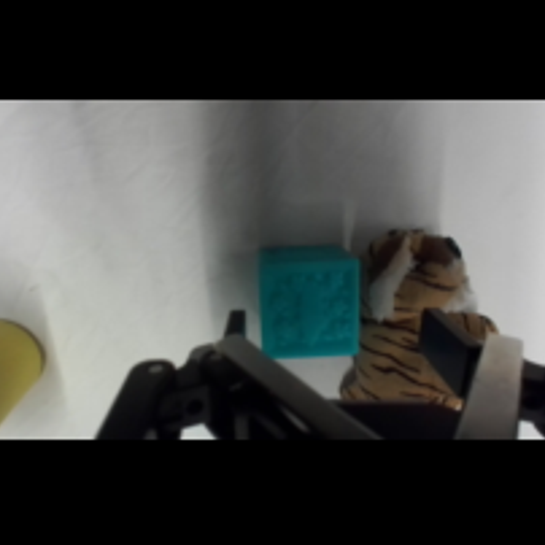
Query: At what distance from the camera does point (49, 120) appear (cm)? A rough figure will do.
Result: Approximately 20 centimetres
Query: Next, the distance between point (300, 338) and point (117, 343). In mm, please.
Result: Approximately 133 millimetres
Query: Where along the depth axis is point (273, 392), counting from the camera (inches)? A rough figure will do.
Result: Approximately 3 inches
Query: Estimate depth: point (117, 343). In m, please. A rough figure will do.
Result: Approximately 0.23 metres
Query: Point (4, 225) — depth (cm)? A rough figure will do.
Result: Approximately 21 centimetres
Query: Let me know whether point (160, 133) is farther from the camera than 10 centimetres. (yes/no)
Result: Yes
